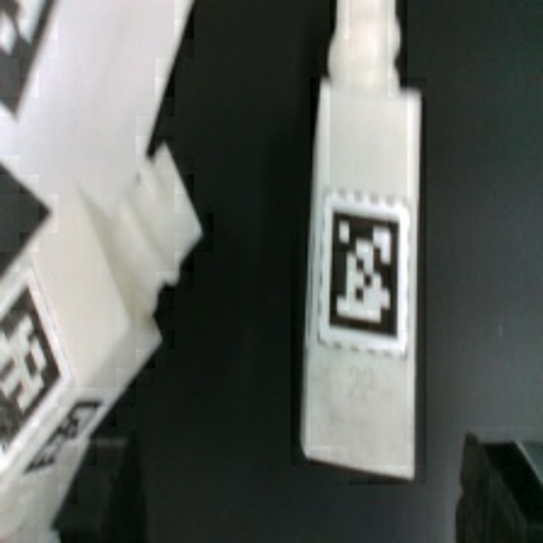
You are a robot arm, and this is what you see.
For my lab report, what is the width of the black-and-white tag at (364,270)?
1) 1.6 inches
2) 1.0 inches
2)
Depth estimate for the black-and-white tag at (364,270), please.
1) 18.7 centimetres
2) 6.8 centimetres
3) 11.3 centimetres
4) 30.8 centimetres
3)
